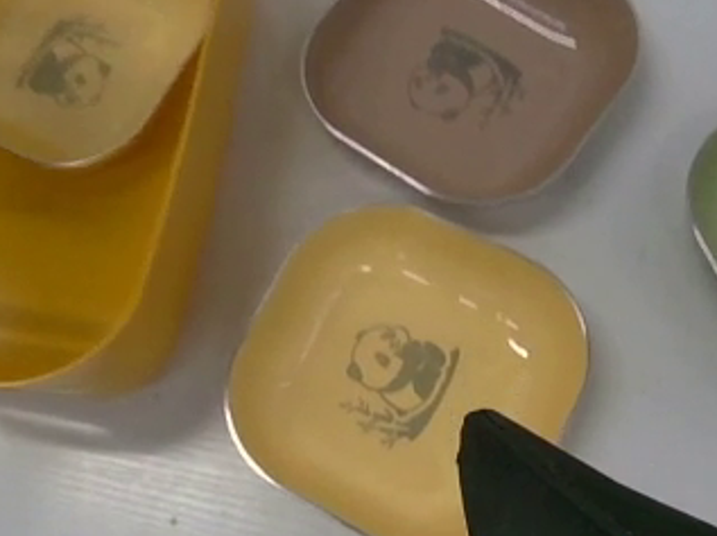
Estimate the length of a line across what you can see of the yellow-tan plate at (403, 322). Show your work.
Actual size ≈ 14.5 cm
Opposite edges: (338, 517), (477, 238)
Size in the image = √((477 - 338)² + (517 - 238)²) = 312 px
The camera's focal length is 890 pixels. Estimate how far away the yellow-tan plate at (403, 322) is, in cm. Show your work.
Depth = focal length · actual size / size in the image = 890 · 14.5 / 312 = 41.4 cm
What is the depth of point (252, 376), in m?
0.416
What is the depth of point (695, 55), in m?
0.447
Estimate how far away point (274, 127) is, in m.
0.471
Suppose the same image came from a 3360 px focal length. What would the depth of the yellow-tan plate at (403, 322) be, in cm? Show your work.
Depth = focal length · actual size / size in the image = 3360 · 14.5 / 312 = 156.2 cm
